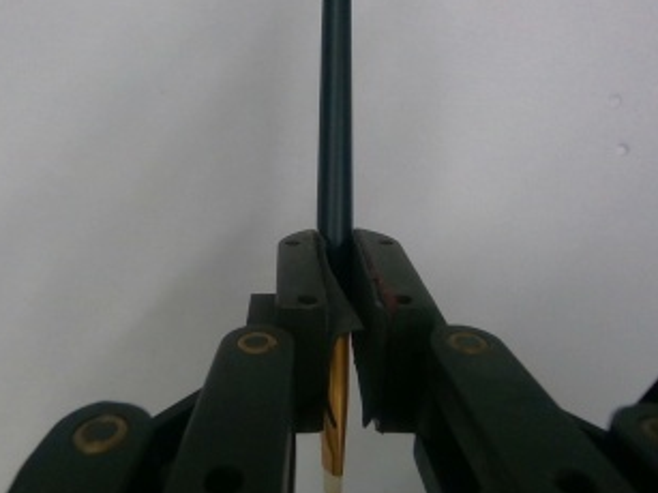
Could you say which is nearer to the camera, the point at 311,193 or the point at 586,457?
the point at 586,457

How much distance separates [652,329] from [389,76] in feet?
0.39

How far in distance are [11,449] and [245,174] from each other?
0.12 metres

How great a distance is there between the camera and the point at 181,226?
5.91 inches

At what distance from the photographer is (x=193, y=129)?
0.15 m

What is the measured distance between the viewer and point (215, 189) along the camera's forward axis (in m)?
0.15

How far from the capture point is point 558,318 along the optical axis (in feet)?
0.52

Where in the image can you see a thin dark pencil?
(333, 118)

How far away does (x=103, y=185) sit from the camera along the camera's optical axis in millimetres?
148

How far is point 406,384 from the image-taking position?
3.08 inches

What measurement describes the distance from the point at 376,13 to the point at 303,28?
24 mm

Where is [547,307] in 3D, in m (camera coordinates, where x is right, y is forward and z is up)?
(0.070, 0.157, -0.020)

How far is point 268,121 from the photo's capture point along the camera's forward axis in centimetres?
15.0

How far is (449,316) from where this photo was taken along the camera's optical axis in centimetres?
15.6

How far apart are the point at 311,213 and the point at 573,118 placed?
0.09 meters

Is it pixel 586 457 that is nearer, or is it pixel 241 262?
pixel 586 457

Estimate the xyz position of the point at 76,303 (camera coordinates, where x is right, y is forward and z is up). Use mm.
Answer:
(-86, 150, -19)
